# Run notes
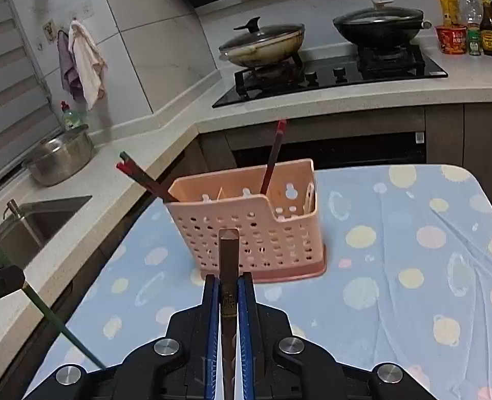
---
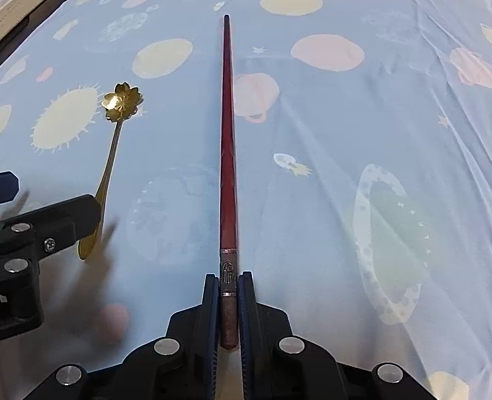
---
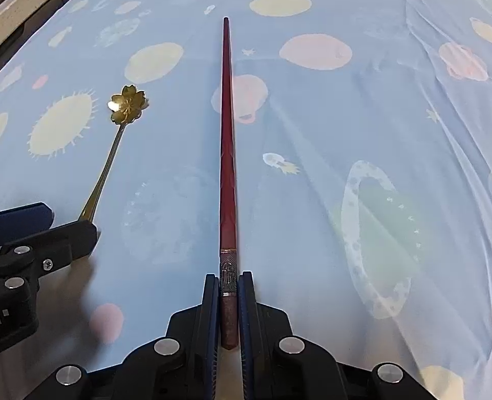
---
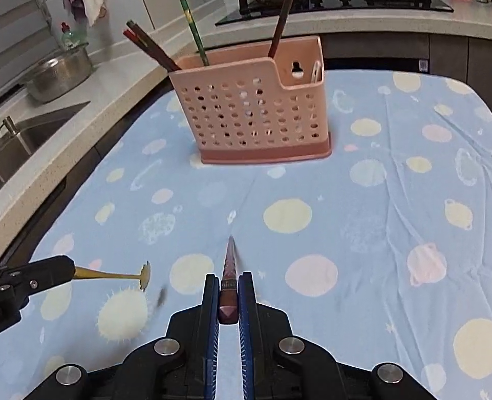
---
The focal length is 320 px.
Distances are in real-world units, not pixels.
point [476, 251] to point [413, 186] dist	108 millimetres
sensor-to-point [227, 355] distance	242 millimetres
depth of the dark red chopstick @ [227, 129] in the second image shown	164 millimetres
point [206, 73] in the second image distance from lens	195 millimetres
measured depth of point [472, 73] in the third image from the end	167 millimetres
